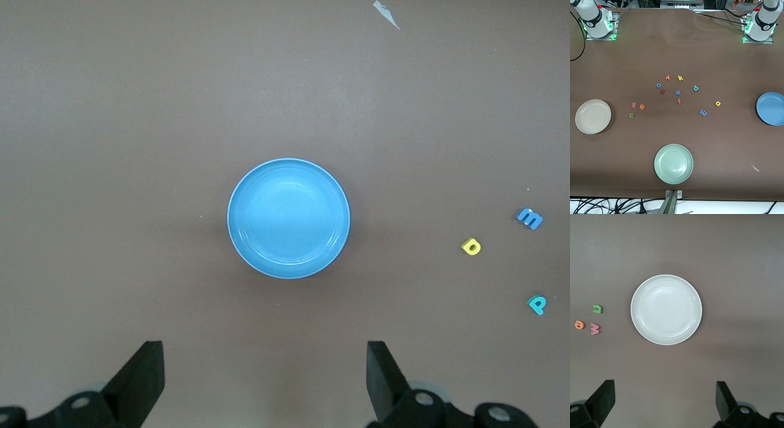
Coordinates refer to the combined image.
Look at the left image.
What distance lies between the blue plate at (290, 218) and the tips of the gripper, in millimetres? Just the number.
413
